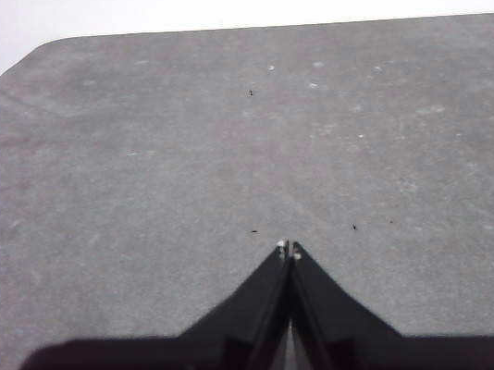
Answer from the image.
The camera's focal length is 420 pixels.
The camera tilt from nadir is 54 deg.
